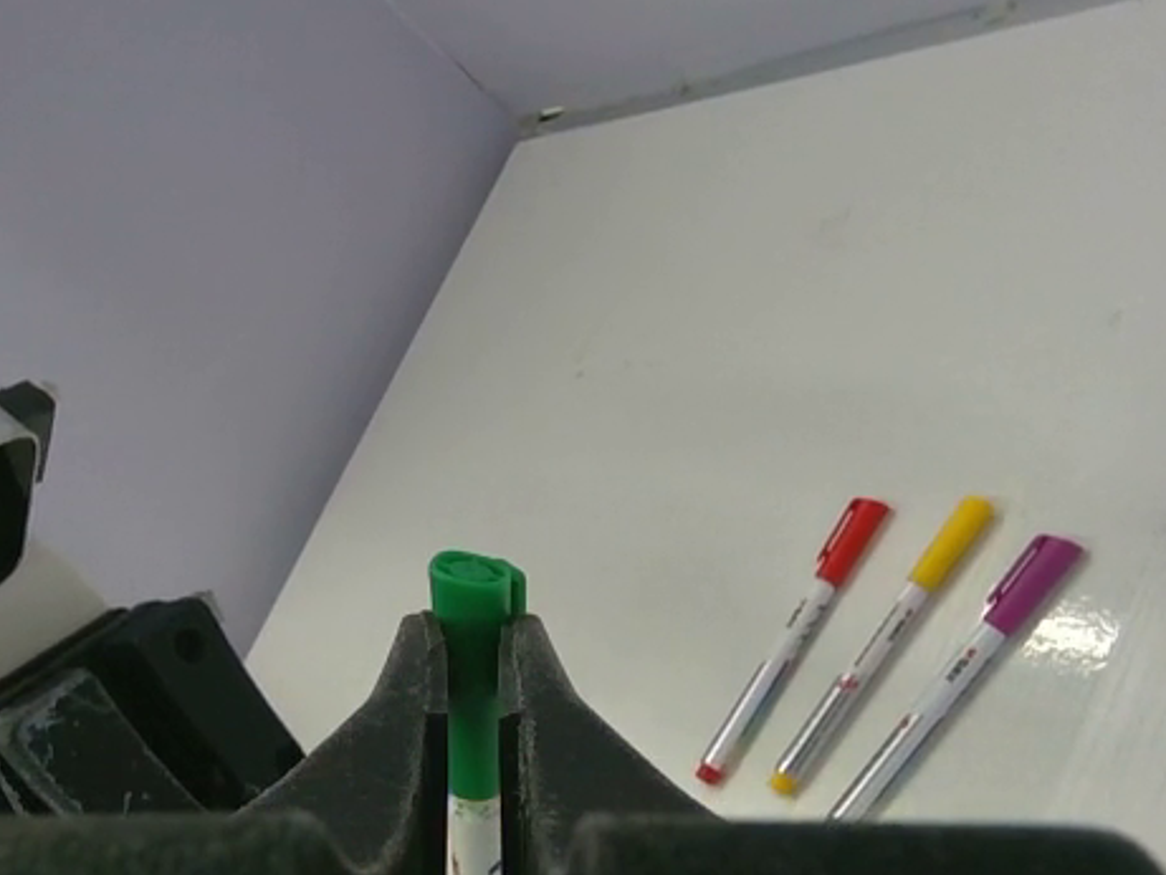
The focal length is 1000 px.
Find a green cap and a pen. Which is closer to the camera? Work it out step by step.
Green cap: pixel (476, 590), depth ≈ 14.0 cm
Pen: pixel (853, 534), depth ≈ 42.4 cm
Compare the depths: 14.0 < 42.4
Answer: green cap
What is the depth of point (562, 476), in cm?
59.6
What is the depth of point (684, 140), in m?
0.660
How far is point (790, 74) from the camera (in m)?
0.619
